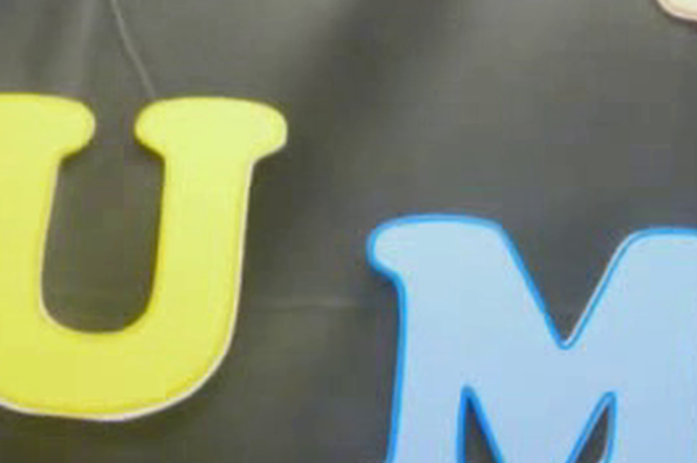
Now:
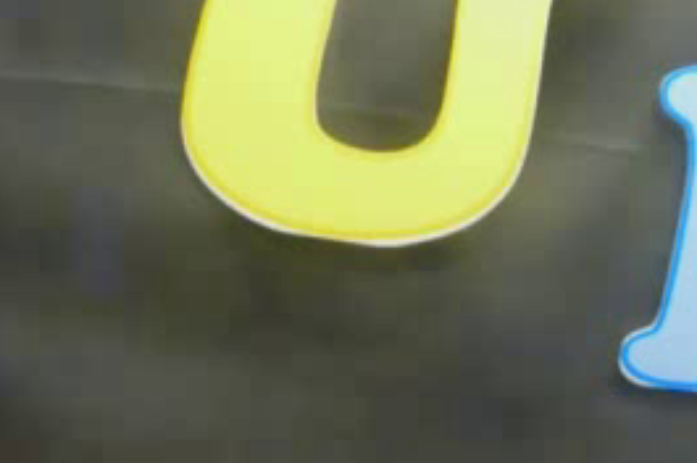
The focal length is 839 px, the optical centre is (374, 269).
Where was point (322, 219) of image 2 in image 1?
[56, 399]
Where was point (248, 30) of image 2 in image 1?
out of view
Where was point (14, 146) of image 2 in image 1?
out of view
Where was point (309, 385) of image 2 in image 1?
out of view
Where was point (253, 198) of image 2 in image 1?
out of view
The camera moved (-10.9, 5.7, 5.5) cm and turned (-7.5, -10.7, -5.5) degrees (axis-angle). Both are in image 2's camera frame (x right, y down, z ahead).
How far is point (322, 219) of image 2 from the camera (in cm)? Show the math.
Same point in image 1: (56, 399)
Lens distortion: too large to triangulate
Depth by eye ≈ 70.5 cm
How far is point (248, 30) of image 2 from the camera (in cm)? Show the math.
Same point in image 1: out of view, so can't triangulate
Depth by eye ≈ 71.7 cm
